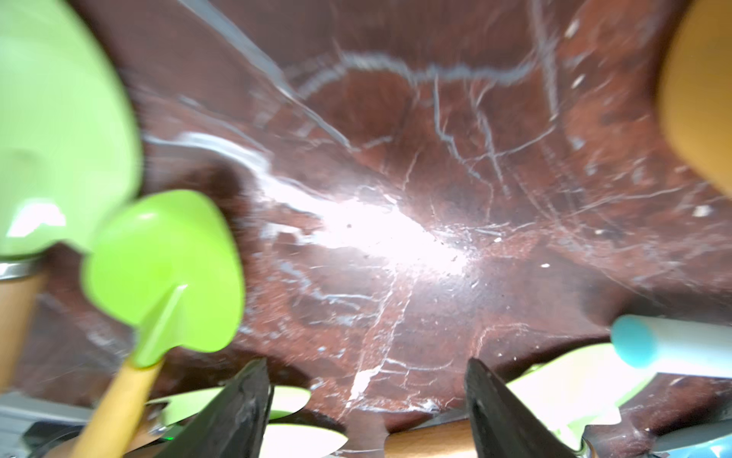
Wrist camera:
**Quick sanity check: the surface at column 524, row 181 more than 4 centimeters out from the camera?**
yes

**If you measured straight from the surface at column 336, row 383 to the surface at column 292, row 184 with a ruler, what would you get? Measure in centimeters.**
~13.9 centimeters

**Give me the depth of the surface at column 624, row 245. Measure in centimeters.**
12.0 centimeters.

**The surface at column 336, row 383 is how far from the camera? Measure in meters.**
Around 0.179 meters.

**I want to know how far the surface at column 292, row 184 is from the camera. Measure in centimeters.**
The camera is 10.7 centimeters from the surface at column 292, row 184.

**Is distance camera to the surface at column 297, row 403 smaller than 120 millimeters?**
no

